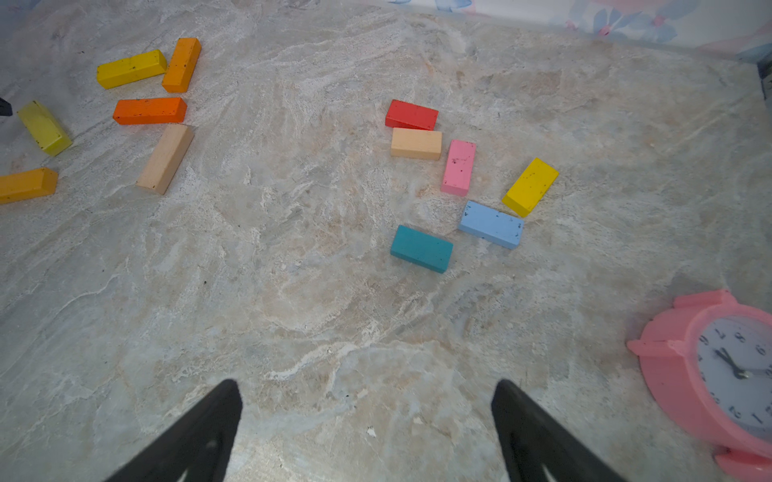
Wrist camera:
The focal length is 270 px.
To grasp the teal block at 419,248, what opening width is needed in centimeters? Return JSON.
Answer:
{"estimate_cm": 3.2}
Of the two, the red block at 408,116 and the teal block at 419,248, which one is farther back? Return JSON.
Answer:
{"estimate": "red block"}
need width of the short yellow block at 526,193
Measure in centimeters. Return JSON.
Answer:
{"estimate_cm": 3.1}
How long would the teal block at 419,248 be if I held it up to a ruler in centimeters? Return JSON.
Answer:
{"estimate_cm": 6.1}
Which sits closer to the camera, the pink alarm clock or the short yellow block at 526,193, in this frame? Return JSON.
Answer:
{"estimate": "pink alarm clock"}
